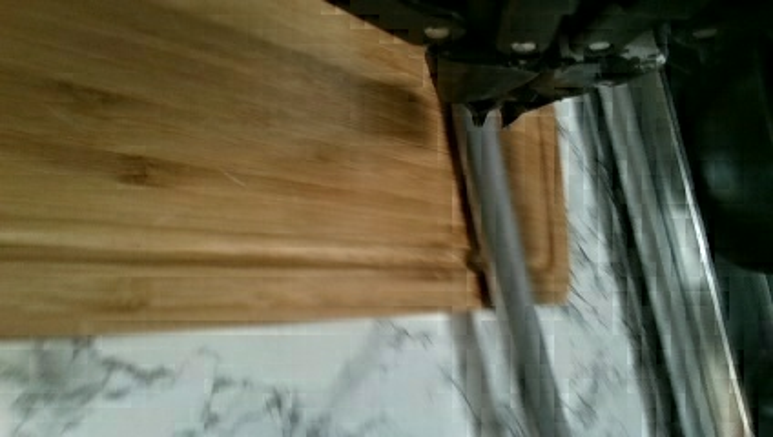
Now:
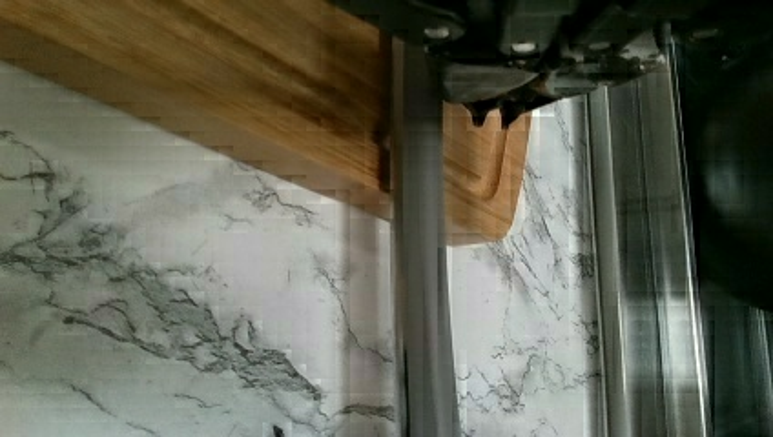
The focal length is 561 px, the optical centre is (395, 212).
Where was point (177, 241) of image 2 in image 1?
[360, 404]
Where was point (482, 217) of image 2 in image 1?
[549, 287]
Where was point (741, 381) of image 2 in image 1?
[752, 323]
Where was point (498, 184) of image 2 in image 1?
[554, 252]
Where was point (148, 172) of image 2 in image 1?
[330, 360]
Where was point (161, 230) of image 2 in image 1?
[348, 401]
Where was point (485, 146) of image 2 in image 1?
[538, 224]
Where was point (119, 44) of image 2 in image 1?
[315, 297]
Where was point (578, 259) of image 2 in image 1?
[611, 268]
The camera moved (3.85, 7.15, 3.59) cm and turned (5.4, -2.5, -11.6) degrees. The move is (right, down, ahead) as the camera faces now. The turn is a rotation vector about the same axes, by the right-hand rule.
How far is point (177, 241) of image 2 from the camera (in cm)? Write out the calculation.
Match in image 1: (360, 404)
Lens distortion: small
Corrected for the turn = (360, 404) rotated by (-5.4, 2.5, 11.6) degrees = (339, 455)
Shift in y = 455 - 241 = 214 px
Pixels from centre = 455 - 212 = 243 px
Depth = (focal length * move down - pixels from centre * move ahead) / shift = (561 * 7.15 - 243 * 3.59) / 214 = (4011.15 - 872.37) / 214 = 3138.78 / 214 = 14.7 cm
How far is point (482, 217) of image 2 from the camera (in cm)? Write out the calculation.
Match in image 1: (549, 287)
Lens distortion: small
Corrected for the turn = (549, 287) rotated by (-5.4, 2.5, 11.6) degrees = (555, 376)
Shift in y = 376 - 217 = 159 px
Pixels from centre = 376 - 212 = 164 px
Depth = (focal length * move down - pixels from centre * move ahead) / shift = (561 * 7.15 - 164 * 3.59) / 159 = (4011.15 - 588.76) / 159 = 3422.39 / 159 = 21.5 cm
